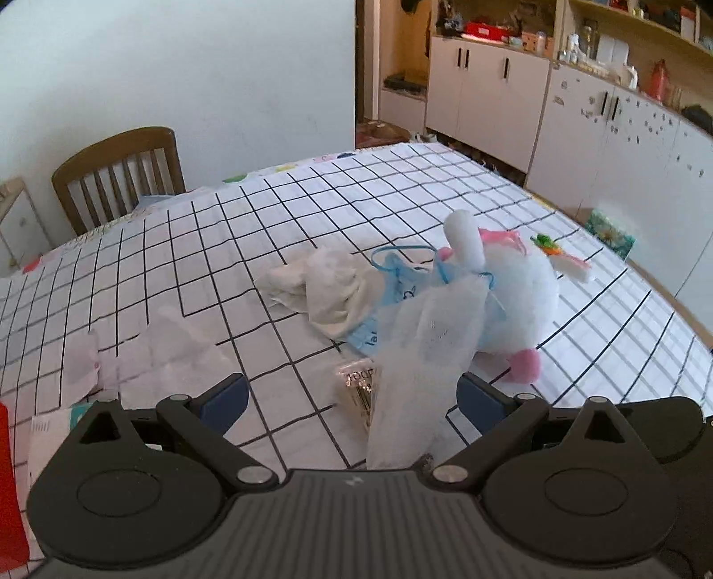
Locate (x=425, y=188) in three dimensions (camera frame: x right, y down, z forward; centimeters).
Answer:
(10.4, -15.6, 45.8)

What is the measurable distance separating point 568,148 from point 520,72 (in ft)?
1.838

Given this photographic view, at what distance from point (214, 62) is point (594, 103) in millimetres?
1851

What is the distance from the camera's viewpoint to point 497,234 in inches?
9.02

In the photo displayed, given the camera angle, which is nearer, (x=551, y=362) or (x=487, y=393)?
(x=487, y=393)

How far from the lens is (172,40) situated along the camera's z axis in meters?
0.687

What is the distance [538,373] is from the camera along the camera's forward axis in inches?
8.80

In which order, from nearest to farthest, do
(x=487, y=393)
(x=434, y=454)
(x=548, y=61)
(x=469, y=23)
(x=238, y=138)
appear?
(x=487, y=393)
(x=434, y=454)
(x=238, y=138)
(x=548, y=61)
(x=469, y=23)

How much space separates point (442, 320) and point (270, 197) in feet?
1.091

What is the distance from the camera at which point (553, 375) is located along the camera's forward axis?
0.242 metres

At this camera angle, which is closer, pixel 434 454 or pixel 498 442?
pixel 498 442

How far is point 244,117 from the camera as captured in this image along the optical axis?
3.318 feet

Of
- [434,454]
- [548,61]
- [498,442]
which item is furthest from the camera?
[548,61]

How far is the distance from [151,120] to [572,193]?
84.20 inches

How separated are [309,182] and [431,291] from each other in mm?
326

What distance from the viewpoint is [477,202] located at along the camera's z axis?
43.8 centimetres

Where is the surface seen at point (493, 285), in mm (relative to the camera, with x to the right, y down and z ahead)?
(94, -7, 212)

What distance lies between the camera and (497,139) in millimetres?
1942

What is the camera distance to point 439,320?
19.5cm

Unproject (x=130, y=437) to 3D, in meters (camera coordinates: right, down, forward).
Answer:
(-0.055, 0.035, 0.063)

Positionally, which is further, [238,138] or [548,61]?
[548,61]

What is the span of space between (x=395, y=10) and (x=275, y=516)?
3.364 metres

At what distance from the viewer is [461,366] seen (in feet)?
0.610
